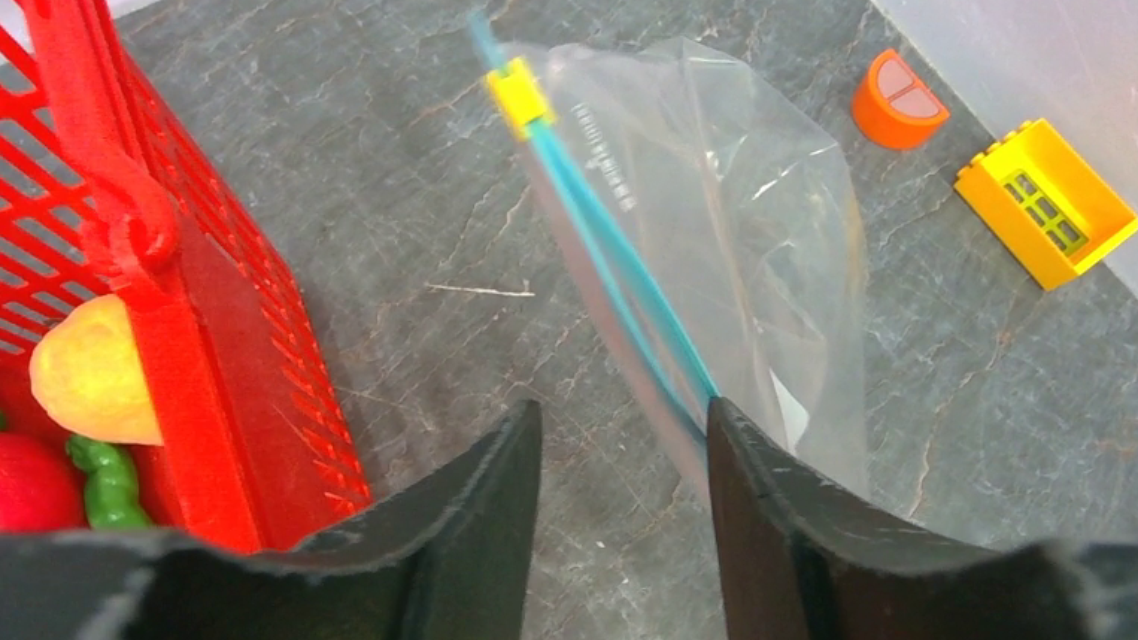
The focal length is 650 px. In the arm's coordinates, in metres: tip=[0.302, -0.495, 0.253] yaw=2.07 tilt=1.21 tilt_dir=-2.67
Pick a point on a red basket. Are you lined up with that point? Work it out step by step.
Red basket: at (117, 214)
Where the gripper would land if it went straight down: (597, 497)
Error right in the image ≈ -0.126 m
Error up in the image ≈ 0.051 m
Image right, in the arm's axes = (cos(yaw), sin(yaw)) = (cos(2.07), sin(2.07)) = (-0.479, 0.878)
Image up, in the arm's axes = (-sin(yaw), cos(yaw)) = (-0.878, -0.479)
Move = error right × image right + error up × image up = -0.126 × (-0.479, 0.878) + 0.051 × (-0.878, -0.479) = (0.016, -0.135) m
Target = tip + move = (0.302, -0.495) + (0.016, -0.135) = (0.318, -0.630) m
Distance to move = √(0.016² + (-0.135)²) = 0.136 m
Lined up (within 0.02 m)? 0.136 ≥ 0.02, so no
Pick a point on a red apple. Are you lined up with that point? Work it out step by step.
Red apple: at (33, 478)
Where the gripper would land if it went straight down: (597, 497)
Error right in the image ≈ -0.273 m
Error up in the image ≈ 0.004 m
Image right, in the arm's axes = (cos(yaw), sin(yaw)) = (cos(2.07), sin(2.07)) = (-0.479, 0.878)
Image up, in the arm's axes = (-sin(yaw), cos(yaw)) = (-0.878, -0.479)
Move = error right × image right + error up × image up = -0.273 × (-0.479, 0.878) + 0.004 × (-0.878, -0.479) = (0.127, -0.242) m
Target = tip + move = (0.302, -0.495) + (0.127, -0.242) = (0.429, -0.737) m
Distance to move = √(0.127² + (-0.242)²) = 0.273 m
Lined up (within 0.02 m)? 0.273 ≥ 0.02, so no
